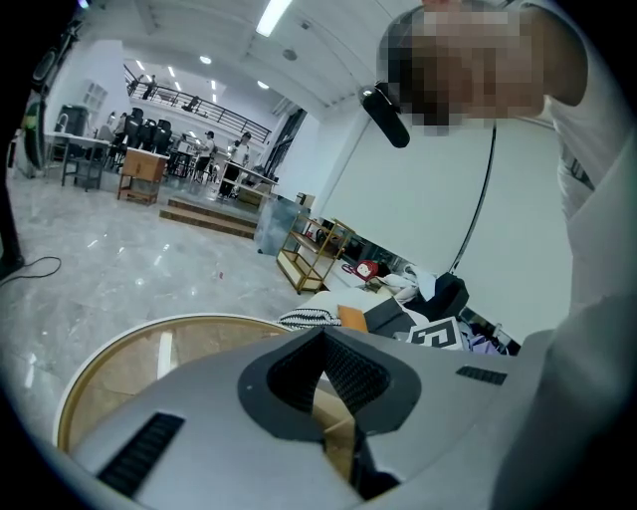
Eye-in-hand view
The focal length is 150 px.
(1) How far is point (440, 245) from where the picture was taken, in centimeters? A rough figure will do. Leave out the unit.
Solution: 105
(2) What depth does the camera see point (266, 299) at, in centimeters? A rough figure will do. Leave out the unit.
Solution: 113
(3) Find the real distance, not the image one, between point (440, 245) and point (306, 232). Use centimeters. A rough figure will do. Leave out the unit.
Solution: 149
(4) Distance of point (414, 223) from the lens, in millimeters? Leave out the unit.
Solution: 1236
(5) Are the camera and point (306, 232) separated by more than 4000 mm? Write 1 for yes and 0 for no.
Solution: 0
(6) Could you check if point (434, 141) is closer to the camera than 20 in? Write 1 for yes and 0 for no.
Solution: 0
